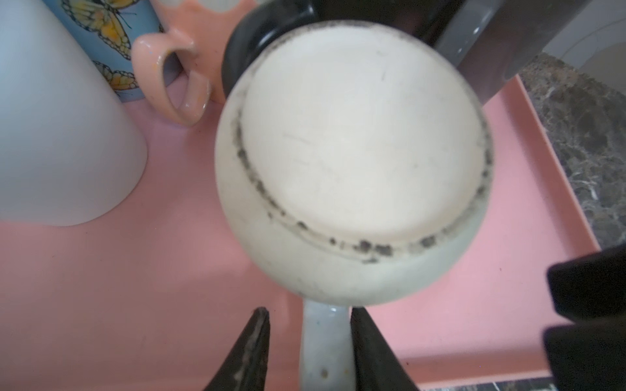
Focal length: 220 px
(1) Would a student be correct in claiming the camera is closer to the pink mug located at (199, 22) than to the cream ceramic mug located at (355, 156)?
[1] no
[2] yes
Solution: 1
(2) If the cream ceramic mug located at (355, 156) were picked up and set down right beside the black mug located at (490, 36), would it have moved mostly toward the camera or away from the camera?
[1] away from the camera
[2] toward the camera
Solution: 1
(3) Suppose the pink mug located at (199, 22) is dragged straight away from the cream ceramic mug located at (355, 156). Which way does it move in the camera's view, right or left?
[1] right
[2] left
Solution: 2
(4) Suppose the black mug located at (490, 36) got nudged directly toward the pink mug located at (199, 22). Would it move to the left or right in the image?
[1] left
[2] right
Solution: 1
